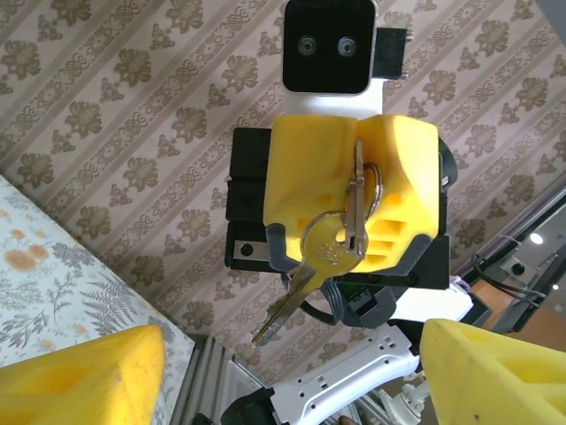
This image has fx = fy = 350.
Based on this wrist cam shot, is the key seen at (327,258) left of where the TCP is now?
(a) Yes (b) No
b
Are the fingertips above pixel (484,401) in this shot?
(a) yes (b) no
a
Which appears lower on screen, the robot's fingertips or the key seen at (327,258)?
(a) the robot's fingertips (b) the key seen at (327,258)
a
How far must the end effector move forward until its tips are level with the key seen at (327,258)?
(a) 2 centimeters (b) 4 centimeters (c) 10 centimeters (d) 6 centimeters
a
